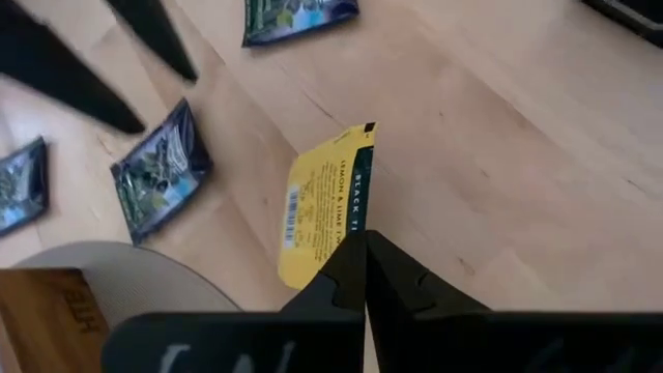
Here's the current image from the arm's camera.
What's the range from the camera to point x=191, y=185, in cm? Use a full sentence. From the viewpoint of this photo, point x=191, y=185 is 19.4 centimetres away.
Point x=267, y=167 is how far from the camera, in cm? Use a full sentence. The camera is separated from point x=267, y=167 by 18.8 centimetres.
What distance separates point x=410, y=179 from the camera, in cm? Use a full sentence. The camera is separated from point x=410, y=179 by 16.1 centimetres.
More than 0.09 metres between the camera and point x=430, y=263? yes
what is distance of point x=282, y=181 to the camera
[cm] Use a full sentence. Measured from the camera, point x=282, y=181 is 18.3 centimetres away.
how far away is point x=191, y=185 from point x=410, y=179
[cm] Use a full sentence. The direct distance between point x=410, y=179 and point x=191, y=185 works out to 12.4 centimetres.
